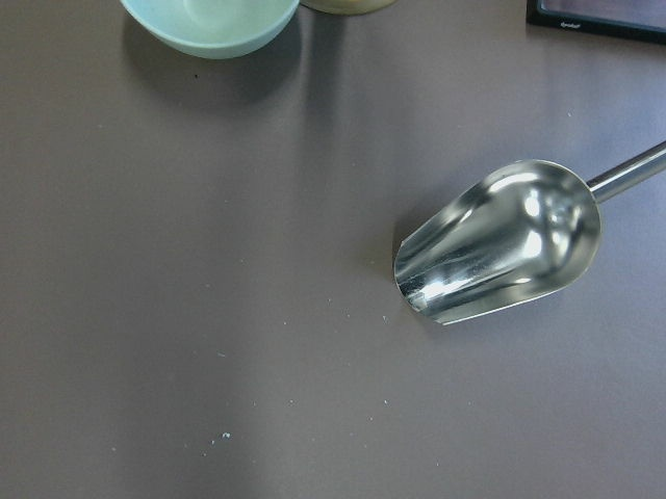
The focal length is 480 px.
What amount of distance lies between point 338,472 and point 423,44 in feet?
1.118

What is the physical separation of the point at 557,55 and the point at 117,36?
1.158 ft

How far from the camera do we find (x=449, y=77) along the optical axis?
38.9cm

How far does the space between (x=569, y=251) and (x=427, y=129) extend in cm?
14.2

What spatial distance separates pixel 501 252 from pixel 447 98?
132 mm

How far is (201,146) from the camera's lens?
36.6 centimetres

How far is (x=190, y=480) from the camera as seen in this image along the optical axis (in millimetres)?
347

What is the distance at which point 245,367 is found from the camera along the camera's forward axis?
356 mm

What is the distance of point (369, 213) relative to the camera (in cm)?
37.4

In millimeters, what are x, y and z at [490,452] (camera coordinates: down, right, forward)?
(157, 120, 369)

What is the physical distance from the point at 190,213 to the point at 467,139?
0.225 metres

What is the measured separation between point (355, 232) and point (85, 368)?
8.67 inches

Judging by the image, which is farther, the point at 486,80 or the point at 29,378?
the point at 486,80

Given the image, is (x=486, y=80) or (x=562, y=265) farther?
(x=486, y=80)

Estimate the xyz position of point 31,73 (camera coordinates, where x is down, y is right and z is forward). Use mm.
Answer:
(-131, -227, 359)

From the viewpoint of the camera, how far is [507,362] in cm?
37.5

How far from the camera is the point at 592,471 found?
375 mm

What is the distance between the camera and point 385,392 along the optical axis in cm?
36.5

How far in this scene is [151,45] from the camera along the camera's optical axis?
14.52 inches

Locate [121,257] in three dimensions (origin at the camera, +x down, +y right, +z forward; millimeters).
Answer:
(7, -157, 354)
